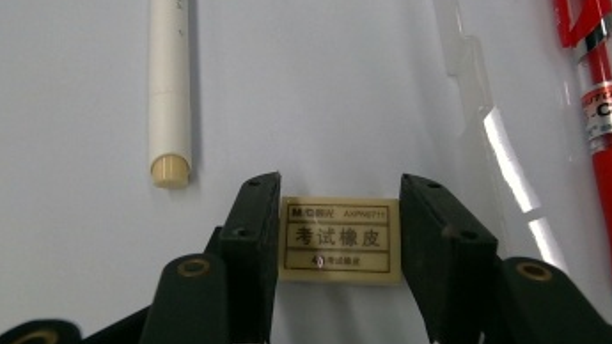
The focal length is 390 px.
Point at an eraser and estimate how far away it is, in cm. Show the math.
Location: (341, 247)
Endpoints: (283, 238), (398, 241)
Apparent size = √((398 - 283)² + (241 - 238)²) = 115 px
Real size ≈ 2.6 cm
Distance from the camera = focal length · real size / apparent size = 390 · 2.6 / 115 = 8.8 cm
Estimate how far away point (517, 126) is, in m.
0.119
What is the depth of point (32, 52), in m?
0.144
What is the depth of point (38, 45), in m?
0.145
